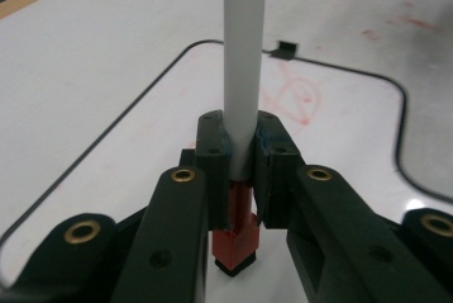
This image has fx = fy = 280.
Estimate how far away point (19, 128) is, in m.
0.183
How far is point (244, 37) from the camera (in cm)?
8.1
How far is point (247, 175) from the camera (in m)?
0.099
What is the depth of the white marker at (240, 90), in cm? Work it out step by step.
Actual size ≈ 1.1 cm
Endpoints: (224, 90), (257, 90)
Size in the image = 257 − 224 = 33 px
Depth = focal length × actual size ÷ size in the image = 280 × 1.1 ÷ 33 = 9.3 cm
